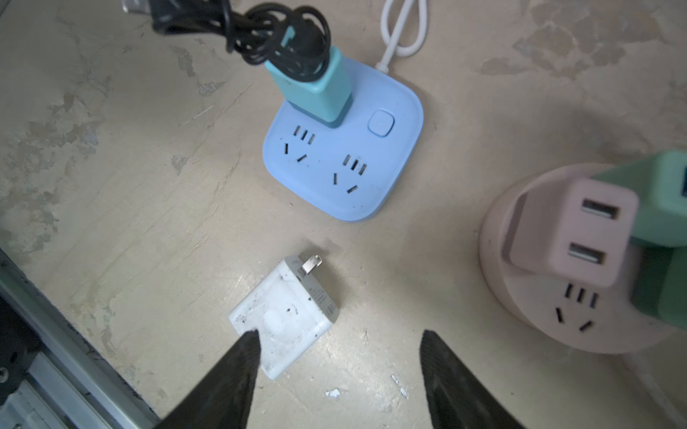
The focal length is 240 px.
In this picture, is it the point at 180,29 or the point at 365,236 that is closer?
the point at 180,29

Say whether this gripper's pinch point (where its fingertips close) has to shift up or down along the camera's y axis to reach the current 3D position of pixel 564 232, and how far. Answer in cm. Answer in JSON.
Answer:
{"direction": "up", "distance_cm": 4.3}

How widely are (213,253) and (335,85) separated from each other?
0.165 m

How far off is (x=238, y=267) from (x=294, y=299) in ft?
0.234

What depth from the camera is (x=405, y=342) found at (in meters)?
0.180

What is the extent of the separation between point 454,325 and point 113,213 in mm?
316

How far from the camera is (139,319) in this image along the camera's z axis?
0.713 ft

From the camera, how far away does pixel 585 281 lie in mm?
99

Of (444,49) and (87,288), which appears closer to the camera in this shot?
(444,49)

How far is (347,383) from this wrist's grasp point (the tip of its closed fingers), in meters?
0.114

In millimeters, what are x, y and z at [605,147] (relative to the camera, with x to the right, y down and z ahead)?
(186, -42, 168)

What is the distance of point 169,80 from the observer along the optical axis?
0.236 metres

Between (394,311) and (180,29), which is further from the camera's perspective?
(394,311)

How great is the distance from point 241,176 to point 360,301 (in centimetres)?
14.2

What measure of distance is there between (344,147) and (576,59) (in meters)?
0.181

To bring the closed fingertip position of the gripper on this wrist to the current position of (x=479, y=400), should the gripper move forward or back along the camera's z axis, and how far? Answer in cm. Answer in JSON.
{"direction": "back", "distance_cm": 2.9}

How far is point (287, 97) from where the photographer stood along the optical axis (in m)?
0.159

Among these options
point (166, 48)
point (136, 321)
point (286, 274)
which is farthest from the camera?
point (166, 48)

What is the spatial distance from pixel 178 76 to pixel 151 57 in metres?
0.039

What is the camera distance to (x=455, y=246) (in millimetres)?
180

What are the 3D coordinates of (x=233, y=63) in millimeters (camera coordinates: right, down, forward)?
(-99, -130, 225)

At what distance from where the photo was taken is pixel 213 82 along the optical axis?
0.227m

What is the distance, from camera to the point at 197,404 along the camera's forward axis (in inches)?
2.47

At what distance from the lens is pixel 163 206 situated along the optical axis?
22.4 cm

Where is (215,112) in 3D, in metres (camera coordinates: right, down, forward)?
(-0.115, -0.087, 0.224)

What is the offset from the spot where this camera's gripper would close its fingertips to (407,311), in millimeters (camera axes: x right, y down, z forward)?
(50, 18, 86)

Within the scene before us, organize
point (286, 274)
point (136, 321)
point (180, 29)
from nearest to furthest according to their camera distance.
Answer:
point (180, 29), point (286, 274), point (136, 321)
